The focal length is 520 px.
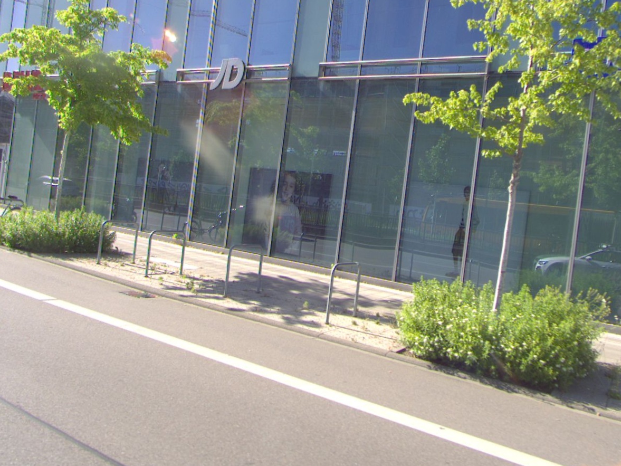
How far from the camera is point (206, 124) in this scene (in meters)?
17.6

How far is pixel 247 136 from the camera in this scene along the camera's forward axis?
1539 cm

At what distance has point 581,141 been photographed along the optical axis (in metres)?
9.48

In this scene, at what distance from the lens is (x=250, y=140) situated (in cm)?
1534

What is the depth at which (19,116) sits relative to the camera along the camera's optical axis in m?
20.4

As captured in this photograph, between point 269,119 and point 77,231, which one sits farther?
point 269,119

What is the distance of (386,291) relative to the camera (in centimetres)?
1117

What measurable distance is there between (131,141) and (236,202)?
3.03 meters

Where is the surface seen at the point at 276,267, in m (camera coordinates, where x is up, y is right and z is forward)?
(-0.82, -0.83, 12.97)

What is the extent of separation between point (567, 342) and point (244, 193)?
11.1 metres

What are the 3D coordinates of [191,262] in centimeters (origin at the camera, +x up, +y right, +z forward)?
(-67, -283, 1255)

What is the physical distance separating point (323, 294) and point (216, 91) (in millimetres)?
7112

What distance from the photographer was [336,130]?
7811 cm

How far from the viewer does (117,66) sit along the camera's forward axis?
12382mm

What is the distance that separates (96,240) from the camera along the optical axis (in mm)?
12194

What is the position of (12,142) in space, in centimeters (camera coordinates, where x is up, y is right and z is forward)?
(335, -1146, 2035)

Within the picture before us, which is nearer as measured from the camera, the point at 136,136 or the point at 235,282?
the point at 235,282

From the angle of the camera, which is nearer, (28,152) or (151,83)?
(151,83)

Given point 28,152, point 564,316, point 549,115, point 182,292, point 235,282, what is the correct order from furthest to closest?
point 28,152
point 235,282
point 182,292
point 564,316
point 549,115

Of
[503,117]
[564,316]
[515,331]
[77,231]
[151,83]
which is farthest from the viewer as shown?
[151,83]

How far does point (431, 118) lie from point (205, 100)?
9653mm

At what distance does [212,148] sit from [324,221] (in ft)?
70.5

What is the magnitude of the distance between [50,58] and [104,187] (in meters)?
6.99
